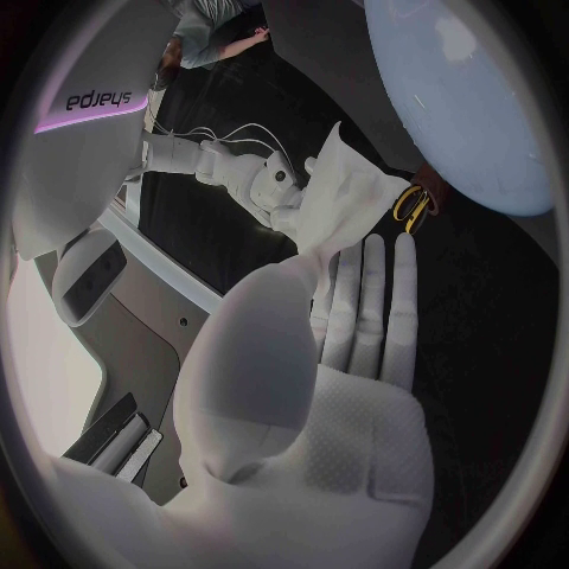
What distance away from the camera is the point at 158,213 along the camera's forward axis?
1.130m

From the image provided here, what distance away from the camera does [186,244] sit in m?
1.273

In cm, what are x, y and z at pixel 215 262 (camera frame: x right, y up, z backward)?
(-63.3, 16.3, -135.4)

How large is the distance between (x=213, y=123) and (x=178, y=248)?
92.6 cm

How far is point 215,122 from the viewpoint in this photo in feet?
2.668

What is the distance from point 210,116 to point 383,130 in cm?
106.1

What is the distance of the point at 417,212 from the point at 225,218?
46.84 inches

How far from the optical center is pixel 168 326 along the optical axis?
3.652 feet

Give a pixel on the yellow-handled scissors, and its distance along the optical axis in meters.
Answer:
(413, 205), 0.257 meters

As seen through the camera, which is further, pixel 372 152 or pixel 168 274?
pixel 168 274

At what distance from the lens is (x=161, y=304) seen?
114.2 centimetres

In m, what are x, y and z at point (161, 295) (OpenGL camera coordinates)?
(-1.092, -0.074, -1.168)

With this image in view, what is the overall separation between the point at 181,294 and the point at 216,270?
0.371 m

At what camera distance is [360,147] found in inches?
33.61

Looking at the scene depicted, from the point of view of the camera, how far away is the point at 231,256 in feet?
4.329

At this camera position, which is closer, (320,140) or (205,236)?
(320,140)

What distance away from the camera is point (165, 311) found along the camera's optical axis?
114.2 cm
